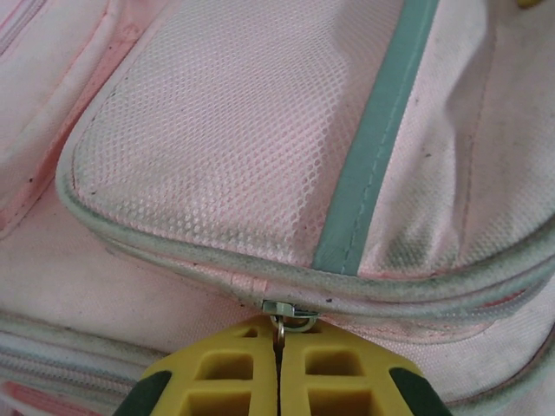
**Question:** ok so the point at column 303, row 261 and the point at column 519, row 386, which one is further away from the camera in this shot
**Answer:** The point at column 519, row 386.

**Question:** The point at column 306, row 338 and the point at column 471, row 272: distance? Roughly is fine.
**Answer:** Around 4 cm.

**Question:** For this image, determine the depth of the point at column 443, row 365. Roughly is fine.
**Answer:** Around 10 cm.

**Question:** How far away does the point at column 359, row 244 sit from the point where this was shot? Roughly is fine.
**Answer:** Around 7 cm.

**Question:** Camera-to-point at column 306, row 338 range? Roughly is fine.
**Answer:** Around 8 cm.

**Question:** What's the range from the camera to the point at column 471, row 272? Roughly is fine.
**Answer:** Around 7 cm.

